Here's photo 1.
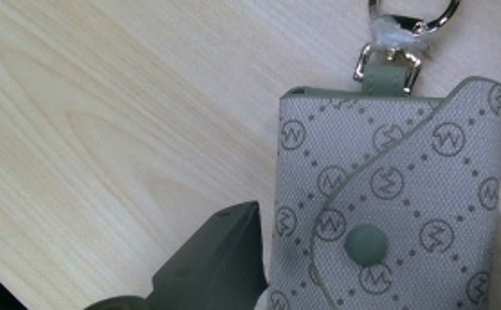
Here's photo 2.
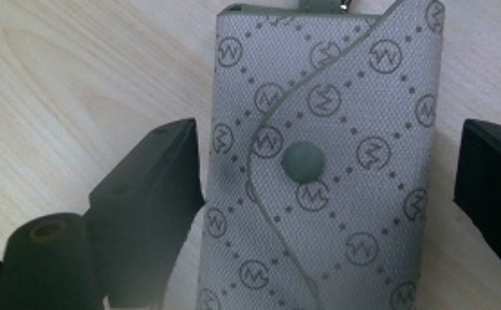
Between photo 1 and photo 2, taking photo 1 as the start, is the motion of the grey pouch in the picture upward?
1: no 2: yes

2

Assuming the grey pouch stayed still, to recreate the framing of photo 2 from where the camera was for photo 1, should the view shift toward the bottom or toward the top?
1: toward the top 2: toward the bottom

2

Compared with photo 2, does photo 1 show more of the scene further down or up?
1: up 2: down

1

